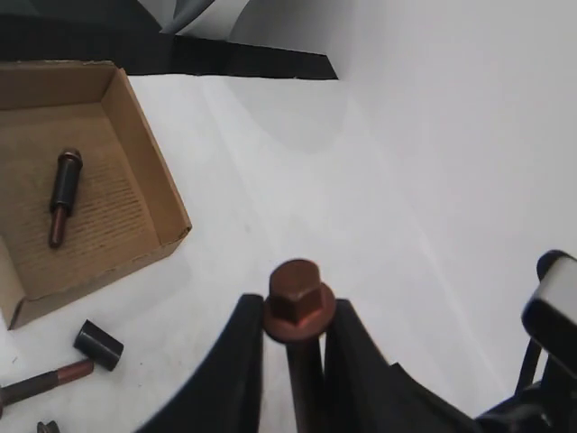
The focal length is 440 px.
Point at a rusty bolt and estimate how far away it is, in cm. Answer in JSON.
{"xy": [299, 306], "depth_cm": 9.8}
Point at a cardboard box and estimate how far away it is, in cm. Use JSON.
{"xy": [129, 221], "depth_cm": 37.3}
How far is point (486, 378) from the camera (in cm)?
55.8
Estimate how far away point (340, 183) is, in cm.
58.3
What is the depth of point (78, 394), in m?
0.291
